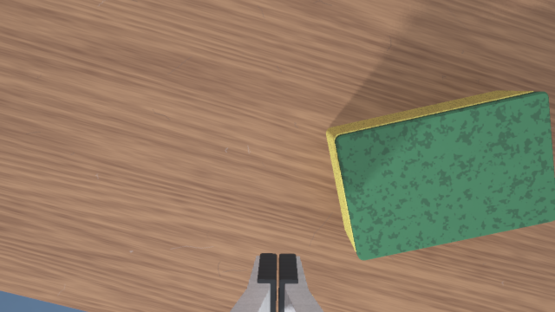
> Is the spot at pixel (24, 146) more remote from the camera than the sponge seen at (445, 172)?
yes
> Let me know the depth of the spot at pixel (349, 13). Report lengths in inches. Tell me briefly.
Approximately 8.0in.
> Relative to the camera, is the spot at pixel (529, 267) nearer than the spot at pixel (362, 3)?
no
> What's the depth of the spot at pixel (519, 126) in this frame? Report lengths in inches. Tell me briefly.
About 7.0in from the camera.
